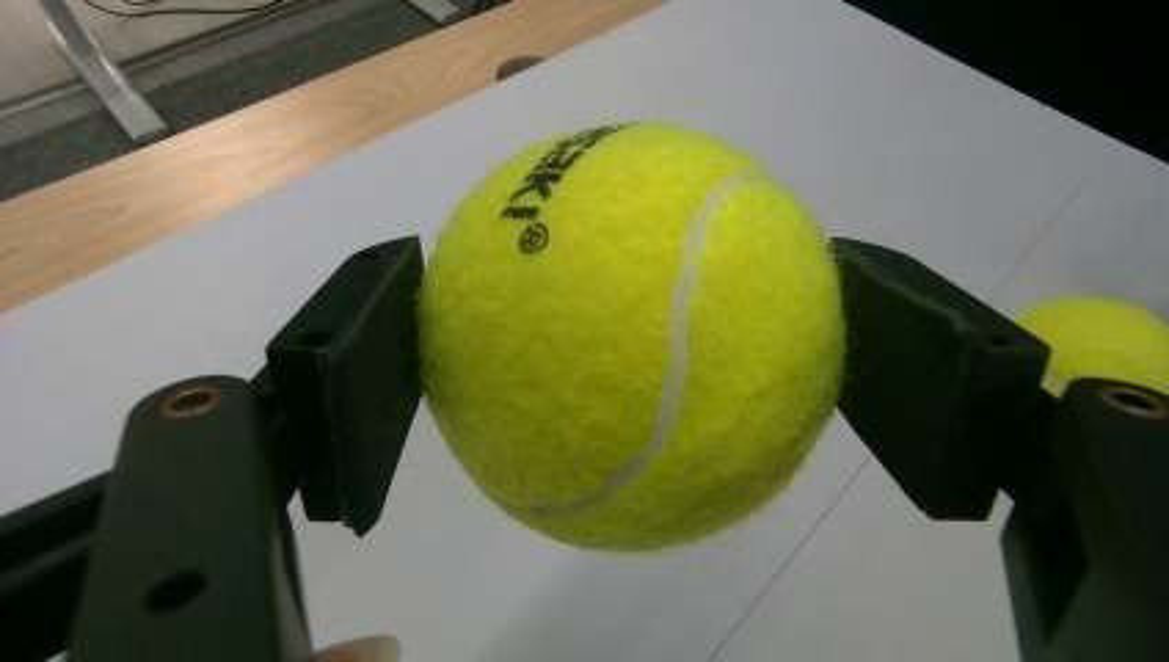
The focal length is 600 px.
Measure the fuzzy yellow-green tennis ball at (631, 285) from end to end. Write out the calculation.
Real size ≈ 6.5 cm
Edges: (631, 125), (631, 550)
Size in pixels = 550 - 125 = 425 px
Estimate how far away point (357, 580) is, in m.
0.21
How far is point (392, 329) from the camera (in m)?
0.09
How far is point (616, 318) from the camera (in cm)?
7.8
